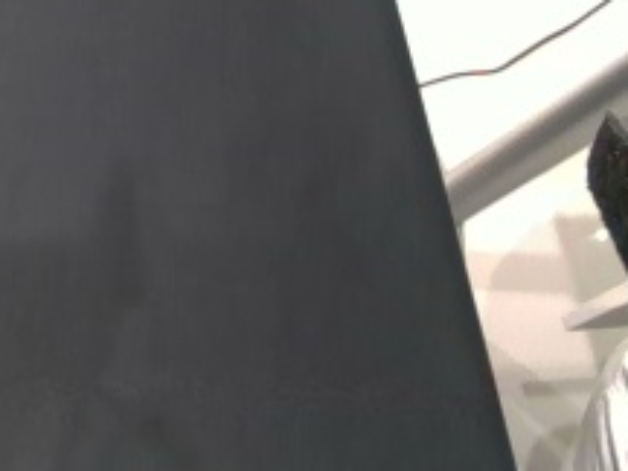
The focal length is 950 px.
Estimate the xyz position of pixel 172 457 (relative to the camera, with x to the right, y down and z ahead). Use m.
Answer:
(-0.055, 0.085, 0.360)

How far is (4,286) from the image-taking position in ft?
1.147

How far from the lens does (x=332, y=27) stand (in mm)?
467

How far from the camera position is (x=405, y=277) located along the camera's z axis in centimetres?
43.8

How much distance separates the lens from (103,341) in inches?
14.24

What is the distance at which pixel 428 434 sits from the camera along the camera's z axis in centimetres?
41.6

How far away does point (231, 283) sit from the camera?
0.396m

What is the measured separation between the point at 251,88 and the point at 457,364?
15.3 centimetres

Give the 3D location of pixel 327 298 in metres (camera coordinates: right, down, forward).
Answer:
(0.003, 0.027, 0.416)

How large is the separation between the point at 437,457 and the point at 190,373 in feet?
0.370

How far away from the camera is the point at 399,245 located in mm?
441

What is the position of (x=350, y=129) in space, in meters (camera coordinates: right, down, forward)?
(0.015, -0.050, 0.451)

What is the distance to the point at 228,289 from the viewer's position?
394 mm

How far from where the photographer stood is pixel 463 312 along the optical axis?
445mm
